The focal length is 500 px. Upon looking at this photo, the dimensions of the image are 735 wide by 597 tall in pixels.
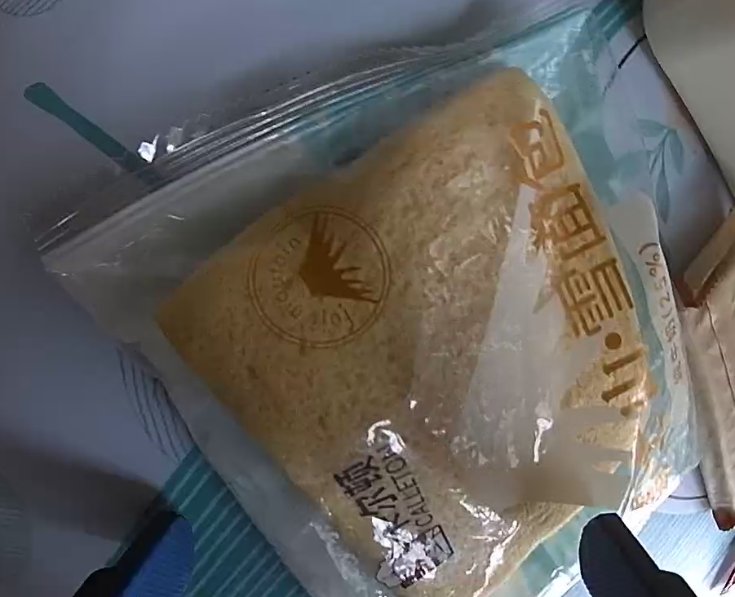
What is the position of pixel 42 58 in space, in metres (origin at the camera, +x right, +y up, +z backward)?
(-0.097, 0.077, -0.116)

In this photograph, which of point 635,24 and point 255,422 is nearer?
point 255,422

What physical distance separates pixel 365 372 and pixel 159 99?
99 millimetres

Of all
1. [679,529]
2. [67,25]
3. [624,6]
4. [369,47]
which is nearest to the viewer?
[67,25]

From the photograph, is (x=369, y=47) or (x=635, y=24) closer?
(x=369, y=47)

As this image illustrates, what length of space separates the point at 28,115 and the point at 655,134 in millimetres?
253

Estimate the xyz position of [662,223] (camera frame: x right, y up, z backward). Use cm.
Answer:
(14.1, 4.2, -21.1)

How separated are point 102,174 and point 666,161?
0.237 m

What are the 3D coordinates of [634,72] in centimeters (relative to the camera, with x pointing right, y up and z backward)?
(12.4, 11.4, -19.9)

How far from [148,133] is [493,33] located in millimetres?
121

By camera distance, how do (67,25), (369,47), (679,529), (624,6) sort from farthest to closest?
1. (679,529)
2. (624,6)
3. (369,47)
4. (67,25)

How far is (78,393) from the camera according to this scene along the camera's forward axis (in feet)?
0.427

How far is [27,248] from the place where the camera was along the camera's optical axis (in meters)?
0.122

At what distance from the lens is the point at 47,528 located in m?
0.127

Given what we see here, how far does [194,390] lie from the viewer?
0.424ft

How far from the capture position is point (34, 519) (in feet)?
0.411

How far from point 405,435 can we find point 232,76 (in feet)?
0.378

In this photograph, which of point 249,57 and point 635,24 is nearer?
point 249,57

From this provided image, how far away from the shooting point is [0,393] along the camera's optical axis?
0.394 feet

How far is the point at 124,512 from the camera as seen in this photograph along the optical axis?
0.136m

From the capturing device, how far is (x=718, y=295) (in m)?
0.194

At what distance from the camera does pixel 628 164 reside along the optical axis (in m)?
0.194
